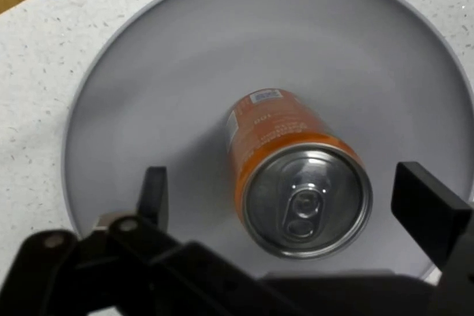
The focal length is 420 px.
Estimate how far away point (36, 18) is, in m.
0.249
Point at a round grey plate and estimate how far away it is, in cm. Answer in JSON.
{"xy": [296, 27], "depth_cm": 25.1}
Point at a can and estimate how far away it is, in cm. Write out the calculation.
Position in the image: (304, 188)
Edges: (235, 180), (361, 164)
Size in the image = sqrt((361 - 235)**2 + (180 - 164)**2) = 127 px
Actual size ~ 4.9 cm
Depth = focal length * actual size / size in the image = 420 * 4.9 / 127 = 16.2 cm
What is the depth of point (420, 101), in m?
0.264
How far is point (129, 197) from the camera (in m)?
0.282
